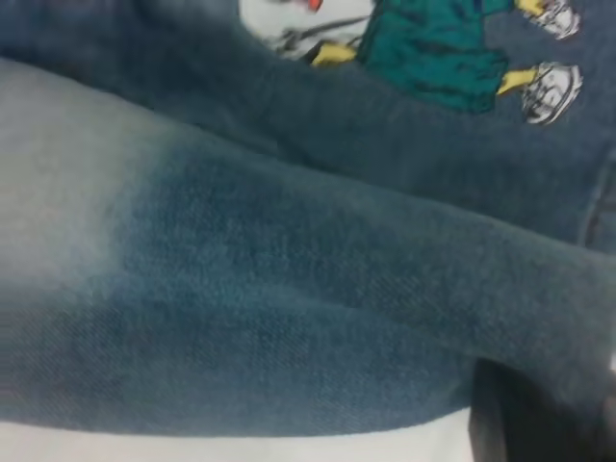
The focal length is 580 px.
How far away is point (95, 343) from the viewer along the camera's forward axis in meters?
0.14

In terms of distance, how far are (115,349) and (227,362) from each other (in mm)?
26

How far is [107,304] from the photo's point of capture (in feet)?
0.45

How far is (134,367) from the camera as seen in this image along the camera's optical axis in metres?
0.14

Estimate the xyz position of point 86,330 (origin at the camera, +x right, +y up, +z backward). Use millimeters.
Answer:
(-51, -22, -138)

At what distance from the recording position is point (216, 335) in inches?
5.45

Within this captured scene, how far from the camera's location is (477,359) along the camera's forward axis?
0.13 metres

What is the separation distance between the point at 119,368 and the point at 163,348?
1.1cm

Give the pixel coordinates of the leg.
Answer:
(288, 289)

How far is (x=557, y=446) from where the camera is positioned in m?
0.09

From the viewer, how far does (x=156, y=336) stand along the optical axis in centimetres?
14.0

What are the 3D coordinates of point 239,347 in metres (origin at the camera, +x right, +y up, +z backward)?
(-0.015, -0.026, -0.138)

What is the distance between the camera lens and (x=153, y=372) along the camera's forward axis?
14.0 cm
